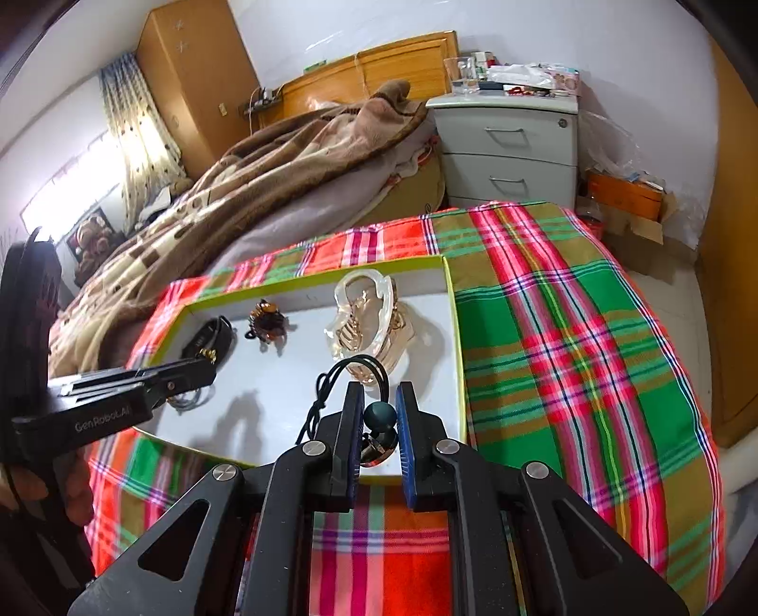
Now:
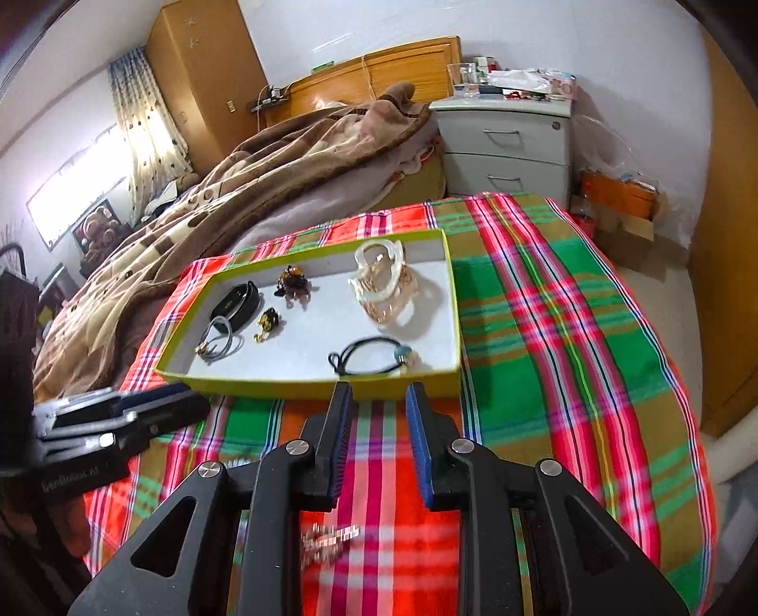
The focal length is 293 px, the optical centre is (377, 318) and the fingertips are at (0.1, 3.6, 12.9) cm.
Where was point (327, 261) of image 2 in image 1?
[305, 294]
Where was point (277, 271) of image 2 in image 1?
[250, 305]
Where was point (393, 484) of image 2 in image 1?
[380, 580]
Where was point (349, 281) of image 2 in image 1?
[326, 332]
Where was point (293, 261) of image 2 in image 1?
[266, 293]
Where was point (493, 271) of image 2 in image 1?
[506, 306]
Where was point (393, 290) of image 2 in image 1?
[382, 343]
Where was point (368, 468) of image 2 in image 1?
[352, 562]
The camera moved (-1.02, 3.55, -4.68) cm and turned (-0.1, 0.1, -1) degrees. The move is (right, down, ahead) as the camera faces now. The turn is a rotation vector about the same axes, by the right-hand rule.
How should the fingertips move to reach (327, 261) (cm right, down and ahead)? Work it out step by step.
Same point in image 1: (305, 294)
Lens distortion: small
With the camera's turn undone = (305, 294) rotated by (0.1, -0.1, 1) degrees = (305, 292)
Shift in y = 292 − 261 = 31 px
Pixels from centre = 292 − 318 = -26 px
Depth = (focal length × move down − pixels from centre × move ahead) ÷ shift = (293 × 3.55 − (-26) × (-4.68)) ÷ 31 = (1040.15 − 121.68) ÷ 31 = 918.47 ÷ 31 = 29.6 cm
Right of the camera ≈ -5.2 cm
Down from the camera ≈ -5.9 cm
Offset = (right, down, depth) − fingertips = (-5.2, -5.9, 29.6) − (0.1, 3.6, 12.9) = (-5.3, -9.5, 16.7) cm
Would the fingertips close on that exact spot? no
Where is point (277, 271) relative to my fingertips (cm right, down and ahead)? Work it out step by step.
Same point in image 1: (250, 305)
Lens distortion: small
With the camera's turn undone = (250, 305) rotated by (0.1, -0.1, 1) degrees = (250, 302)
Shift in y = 302 − 271 = 31 px
Pixels from centre = 302 − 318 = -16 px
Depth = (focal length × move down − pixels from centre × move ahead) ÷ shift = (293 × 3.55 − (-16) × (-4.68)) ÷ 31 = (1040.15 − 74.88) ÷ 31 = 965.27 ÷ 31 = 31.1 cm
Right of the camera ≈ -11.1 cm
Down from the camera ≈ -5.2 cm
Offset = (right, down, depth) − fingertips = (-11.1, -5.2, 31.1) − (0.1, 3.6, 12.9) = (-11.2, -8.8, 18.2) cm
Would the fingertips close on that exact spot? no
